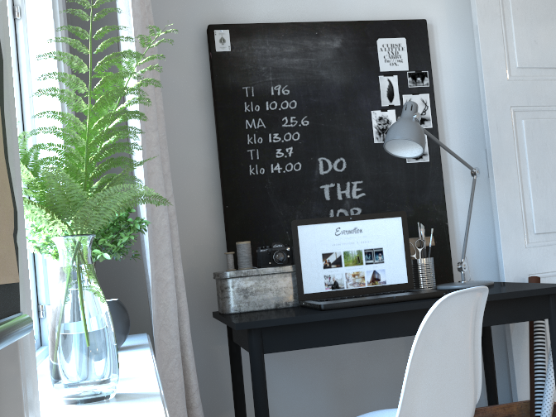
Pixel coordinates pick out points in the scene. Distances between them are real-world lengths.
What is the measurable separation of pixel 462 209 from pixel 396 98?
566 mm

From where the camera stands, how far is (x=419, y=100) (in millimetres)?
3145

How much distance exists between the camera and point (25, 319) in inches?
29.6

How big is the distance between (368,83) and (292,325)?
126 centimetres

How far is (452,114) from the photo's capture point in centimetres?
323

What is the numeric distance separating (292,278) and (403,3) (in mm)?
1377

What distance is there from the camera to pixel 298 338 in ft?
7.48

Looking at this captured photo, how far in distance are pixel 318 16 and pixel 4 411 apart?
2611mm

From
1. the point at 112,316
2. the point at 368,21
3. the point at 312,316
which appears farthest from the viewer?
the point at 368,21

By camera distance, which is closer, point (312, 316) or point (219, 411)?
point (312, 316)

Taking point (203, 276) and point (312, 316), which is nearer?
point (312, 316)

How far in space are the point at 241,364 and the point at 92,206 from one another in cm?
175

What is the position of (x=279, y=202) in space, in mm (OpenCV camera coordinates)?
(5, -25, 2988)

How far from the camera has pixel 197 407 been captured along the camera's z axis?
223 cm

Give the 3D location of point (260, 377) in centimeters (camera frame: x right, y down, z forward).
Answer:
(-5, 52, 224)

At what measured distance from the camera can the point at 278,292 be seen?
264cm

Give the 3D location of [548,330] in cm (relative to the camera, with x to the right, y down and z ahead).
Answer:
(115, 52, 308)

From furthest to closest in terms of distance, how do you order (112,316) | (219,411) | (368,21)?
(368,21) > (219,411) > (112,316)

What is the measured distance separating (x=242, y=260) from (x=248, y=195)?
344 millimetres

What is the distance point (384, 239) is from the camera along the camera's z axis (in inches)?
107

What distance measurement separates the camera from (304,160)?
3025 mm

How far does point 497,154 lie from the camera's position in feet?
10.1
